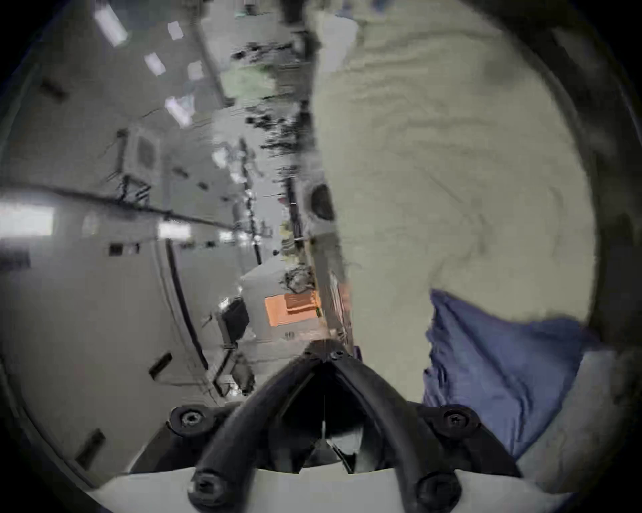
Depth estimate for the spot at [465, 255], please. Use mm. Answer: About 260 mm
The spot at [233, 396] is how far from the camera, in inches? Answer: About 178.5 in
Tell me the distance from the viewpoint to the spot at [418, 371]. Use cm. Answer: About 42.8 cm
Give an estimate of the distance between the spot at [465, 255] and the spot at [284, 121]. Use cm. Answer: About 489.5 cm
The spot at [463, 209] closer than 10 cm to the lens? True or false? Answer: False
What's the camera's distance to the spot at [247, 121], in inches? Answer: About 138.9 in
